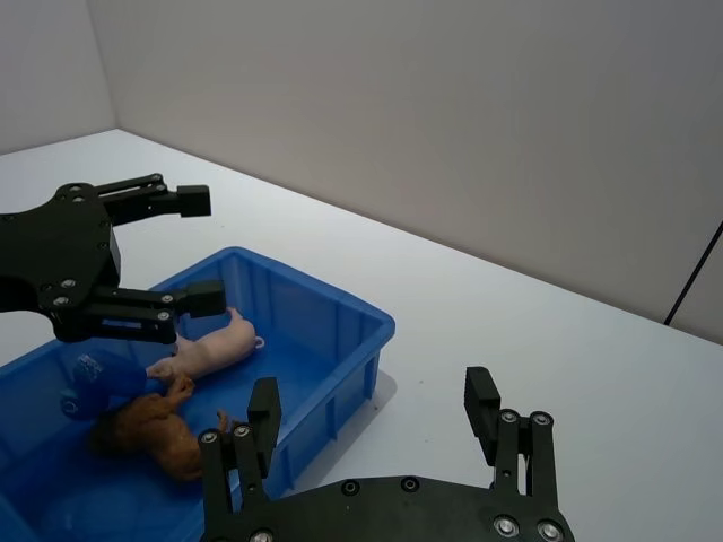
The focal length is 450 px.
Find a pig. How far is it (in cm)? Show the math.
Position in the image: (229, 344)
Opposite edges: (155, 379), (251, 324)
Apparent size = sqrt((251 - 155)^2 + (379 - 324)^2) = 111 px
Actual size ≈ 8.5 cm
Distance = focal length * actual size / apparent size = 450 * 8.5 / 111 = 34.5 cm
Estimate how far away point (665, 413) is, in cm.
35.7
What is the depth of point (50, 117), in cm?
76.6
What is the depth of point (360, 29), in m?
0.501
